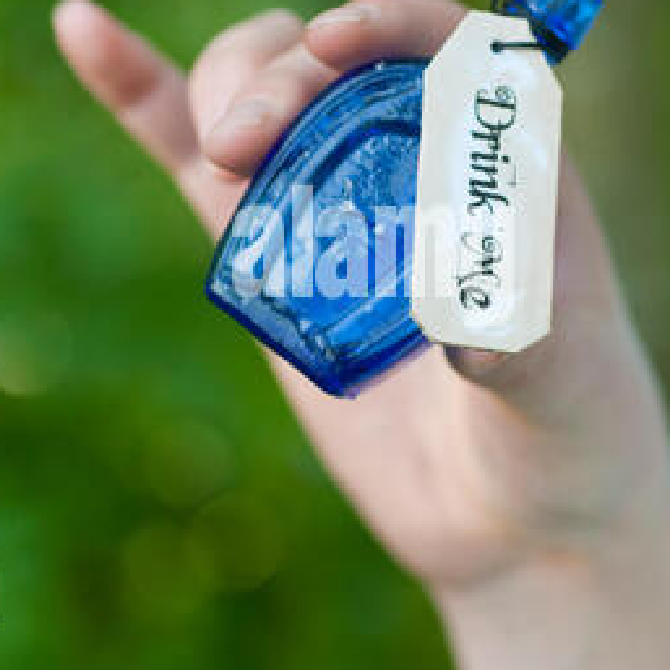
The paper tag measures 26mm across.
Relative to the camera, the blue bottle cap sits at a depth of 404mm.
Measured from the camera, the paper tag is 385mm away.
The estimated length of the paper tag is 62mm.
